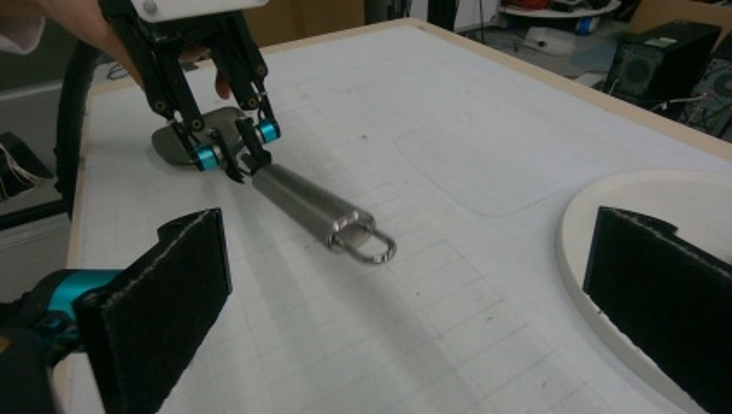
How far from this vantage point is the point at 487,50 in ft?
1.784

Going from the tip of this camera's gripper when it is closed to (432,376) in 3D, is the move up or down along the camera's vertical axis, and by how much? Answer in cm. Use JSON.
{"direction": "down", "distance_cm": 8.3}

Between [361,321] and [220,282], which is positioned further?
[361,321]

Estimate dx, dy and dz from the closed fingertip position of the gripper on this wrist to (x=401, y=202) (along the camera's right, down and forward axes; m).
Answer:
(0.019, -0.010, 0.189)

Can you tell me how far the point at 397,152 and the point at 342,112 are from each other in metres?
0.104

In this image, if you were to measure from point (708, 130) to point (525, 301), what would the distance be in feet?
5.314

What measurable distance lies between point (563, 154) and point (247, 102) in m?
0.274

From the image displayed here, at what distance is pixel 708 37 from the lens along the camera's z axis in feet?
4.403

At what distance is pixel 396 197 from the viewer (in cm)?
30.7

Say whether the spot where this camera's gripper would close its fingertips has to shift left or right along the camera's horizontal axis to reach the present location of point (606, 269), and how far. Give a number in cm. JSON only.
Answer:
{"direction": "right", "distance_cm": 4.6}

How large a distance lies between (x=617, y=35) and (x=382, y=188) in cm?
286.0

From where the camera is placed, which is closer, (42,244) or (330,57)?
(330,57)

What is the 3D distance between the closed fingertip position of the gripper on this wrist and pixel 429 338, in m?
0.124

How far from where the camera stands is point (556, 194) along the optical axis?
11.78 inches

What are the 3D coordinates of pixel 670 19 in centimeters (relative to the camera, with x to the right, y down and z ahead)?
(159.9, -98.1, 196.0)

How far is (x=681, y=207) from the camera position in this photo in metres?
0.263

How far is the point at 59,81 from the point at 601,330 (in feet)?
10.207

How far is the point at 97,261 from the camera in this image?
0.890ft

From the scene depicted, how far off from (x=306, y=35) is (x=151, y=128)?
1.625m

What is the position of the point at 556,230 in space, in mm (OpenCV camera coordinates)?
(137, 17, 270)

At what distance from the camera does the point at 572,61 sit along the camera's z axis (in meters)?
2.151

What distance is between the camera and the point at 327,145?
1.226 ft

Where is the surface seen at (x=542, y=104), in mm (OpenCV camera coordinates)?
(196, -113, 414)

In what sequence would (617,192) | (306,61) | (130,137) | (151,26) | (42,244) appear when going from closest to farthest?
(151,26) → (617,192) → (130,137) → (306,61) → (42,244)

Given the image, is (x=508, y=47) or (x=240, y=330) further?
(x=508, y=47)

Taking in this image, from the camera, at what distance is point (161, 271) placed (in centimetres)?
6.5

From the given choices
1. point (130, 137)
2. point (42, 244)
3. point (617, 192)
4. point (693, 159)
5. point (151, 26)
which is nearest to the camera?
point (151, 26)
